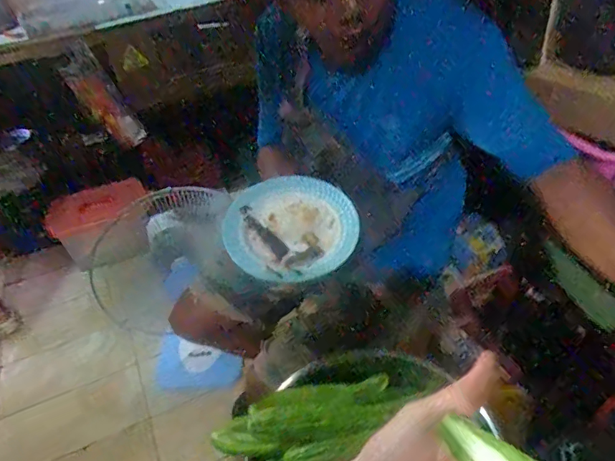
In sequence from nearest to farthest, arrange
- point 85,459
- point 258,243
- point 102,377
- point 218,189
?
point 258,243, point 218,189, point 85,459, point 102,377

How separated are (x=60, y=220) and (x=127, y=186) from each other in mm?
356

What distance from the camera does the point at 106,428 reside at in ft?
4.232

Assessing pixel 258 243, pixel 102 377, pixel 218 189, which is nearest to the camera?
pixel 258 243

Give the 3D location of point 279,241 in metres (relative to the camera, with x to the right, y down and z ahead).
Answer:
(-0.041, 0.016, 0.691)

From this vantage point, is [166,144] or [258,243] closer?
[258,243]

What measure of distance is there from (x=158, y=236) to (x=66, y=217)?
280 millimetres

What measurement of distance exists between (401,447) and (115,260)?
1341mm

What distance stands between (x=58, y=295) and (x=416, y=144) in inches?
49.81

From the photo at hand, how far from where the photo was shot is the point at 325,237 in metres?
0.692

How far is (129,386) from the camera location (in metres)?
1.345

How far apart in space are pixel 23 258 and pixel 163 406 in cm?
64.1

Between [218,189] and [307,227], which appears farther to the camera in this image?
[218,189]

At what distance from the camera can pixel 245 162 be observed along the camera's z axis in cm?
107.7

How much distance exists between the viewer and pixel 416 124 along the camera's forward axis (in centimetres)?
73.4

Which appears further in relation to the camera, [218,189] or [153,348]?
[153,348]

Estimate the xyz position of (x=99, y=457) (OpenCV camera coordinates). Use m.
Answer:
(-0.540, 0.593, 1.253)

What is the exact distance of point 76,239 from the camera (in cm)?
139.8

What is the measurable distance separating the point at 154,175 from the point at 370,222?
21.26 inches

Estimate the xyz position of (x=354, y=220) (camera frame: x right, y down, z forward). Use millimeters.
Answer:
(69, -15, 705)

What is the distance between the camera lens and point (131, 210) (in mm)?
1220

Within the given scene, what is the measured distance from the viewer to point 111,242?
4.612ft

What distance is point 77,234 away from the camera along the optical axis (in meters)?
1.369
